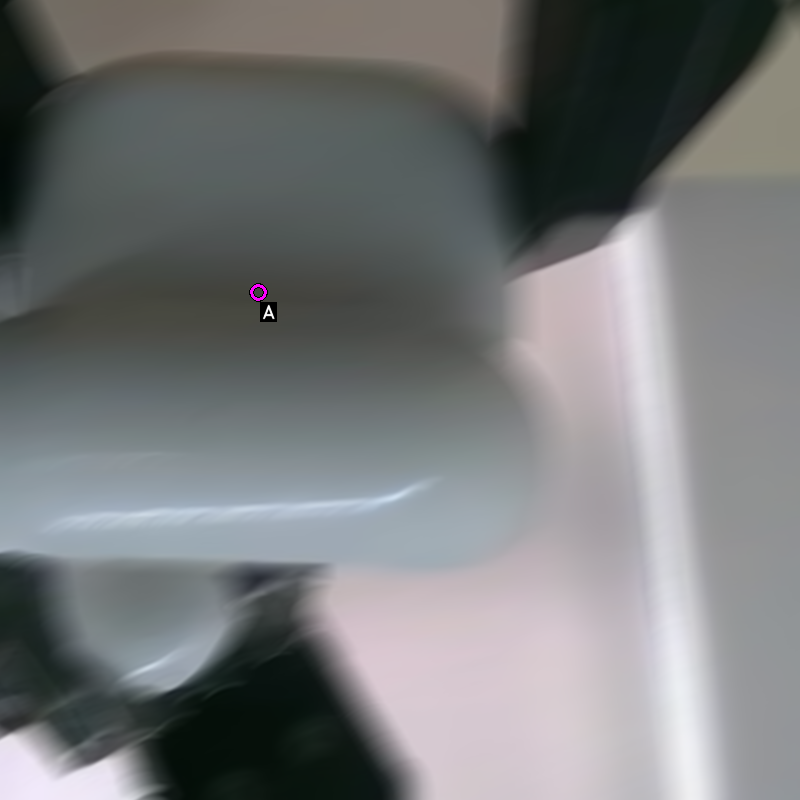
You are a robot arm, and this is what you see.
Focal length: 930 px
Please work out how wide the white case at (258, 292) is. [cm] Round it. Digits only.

5

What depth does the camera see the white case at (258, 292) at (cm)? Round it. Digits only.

8

